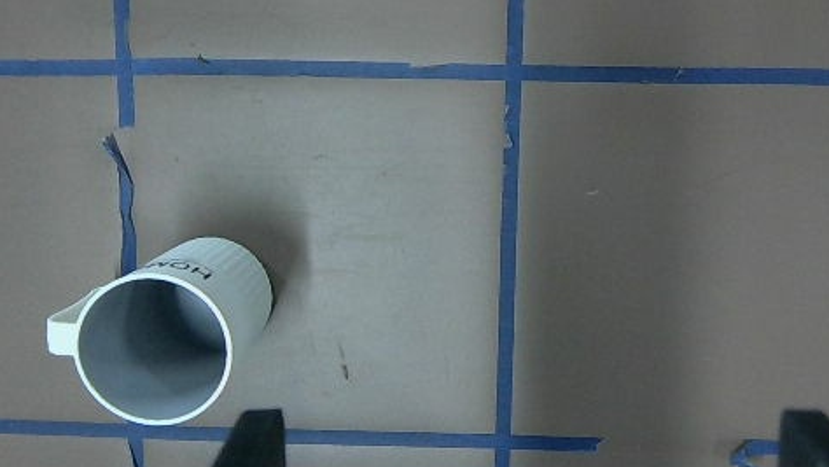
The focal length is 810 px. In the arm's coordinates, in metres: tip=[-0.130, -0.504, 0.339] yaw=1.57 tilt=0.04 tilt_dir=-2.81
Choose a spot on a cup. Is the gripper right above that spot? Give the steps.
Cup: at (153, 338)
Where the gripper would land: (495, 189)
Gap right in the picture ≈ -0.212 m
Gap up in the picture ≈ -0.085 m
Picture right, in the arm's axes = (cos(yaw), sin(yaw)) = (cos(1.57), sin(1.57)) = (0.001, 1.000)
Picture up, in the arm's axes = (-sin(yaw), cos(yaw)) = (-1.000, 0.001)
Move = gap right × picture right + gap up × picture up = -0.212 × (0.001, 1.000) + (-0.085) × (-1.000, 0.001) = (0.085, -0.212) m
Goal = tip + move = (-0.130, -0.504) + (0.085, -0.212) = (-0.045, -0.716) m
Length of the move = √(0.085² + (-0.212)²) = 0.228 m
Lined up (within 0.02 m)? 0.228 ≥ 0.02, so no
